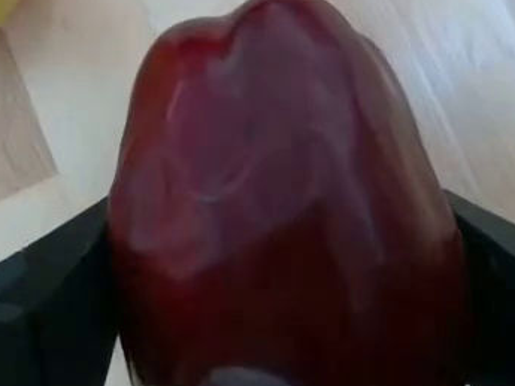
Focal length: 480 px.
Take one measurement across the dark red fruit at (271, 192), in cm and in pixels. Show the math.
True span ≈ 5.7 cm
Edges: (111, 192), (444, 192)
Span in the image = 444 − 111 = 333 px
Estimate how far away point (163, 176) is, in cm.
7.8
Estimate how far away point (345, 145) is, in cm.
7.4
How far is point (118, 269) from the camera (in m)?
0.080
